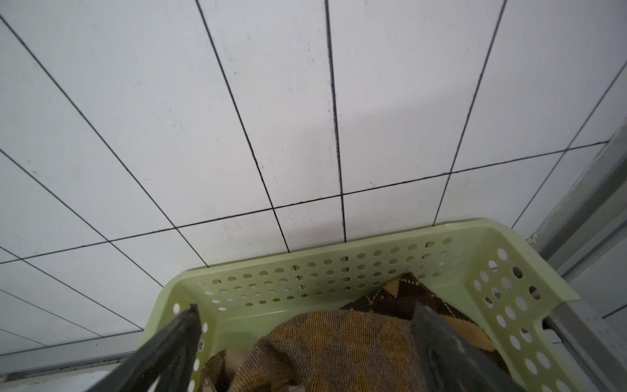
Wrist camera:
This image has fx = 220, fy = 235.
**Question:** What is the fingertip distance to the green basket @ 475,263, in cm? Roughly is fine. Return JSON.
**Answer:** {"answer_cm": 19}

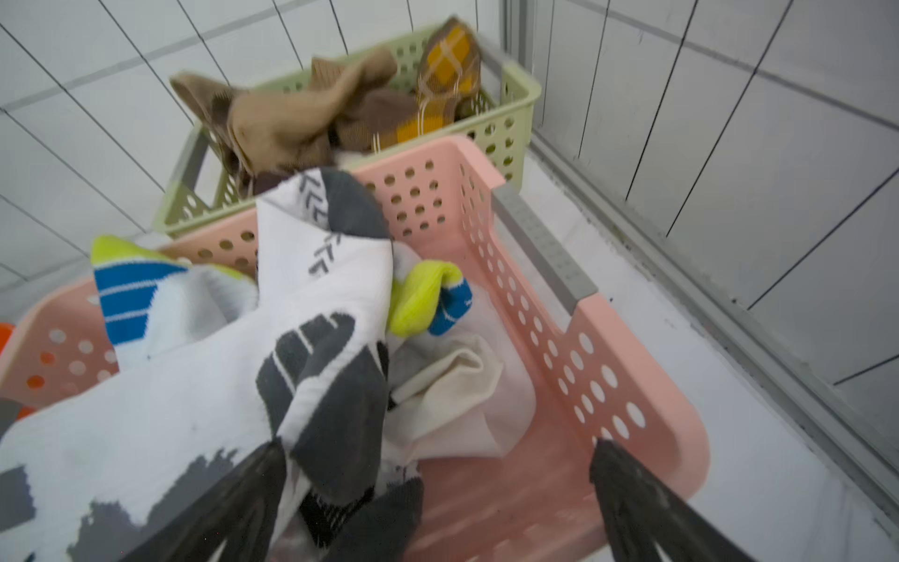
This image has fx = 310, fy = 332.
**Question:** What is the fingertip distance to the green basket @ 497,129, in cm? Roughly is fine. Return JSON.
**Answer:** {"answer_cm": 21}

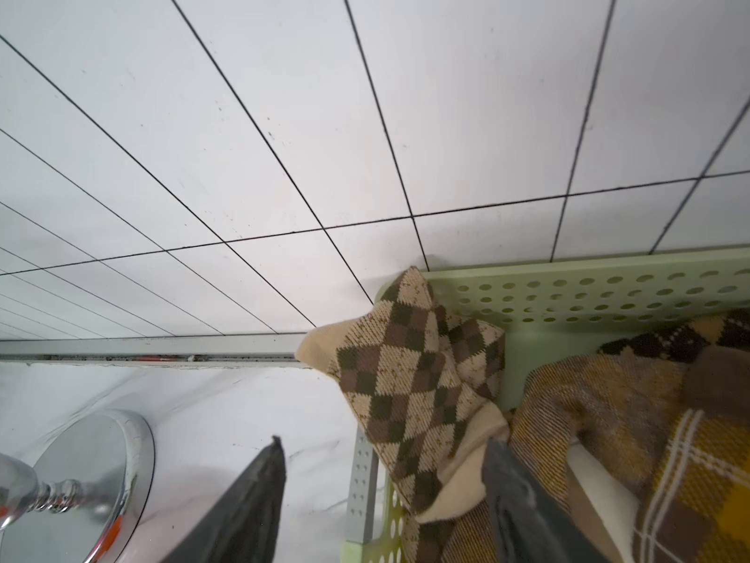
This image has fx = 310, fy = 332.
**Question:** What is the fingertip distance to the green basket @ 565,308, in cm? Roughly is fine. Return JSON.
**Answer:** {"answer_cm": 19}

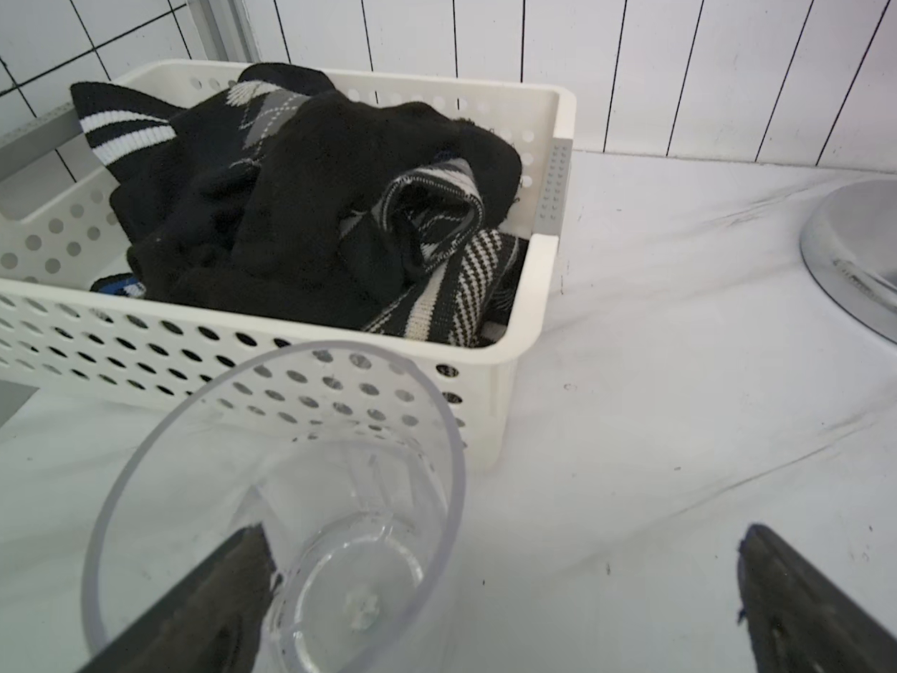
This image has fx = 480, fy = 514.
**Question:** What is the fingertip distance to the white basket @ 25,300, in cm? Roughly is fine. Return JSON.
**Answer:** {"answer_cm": 21}

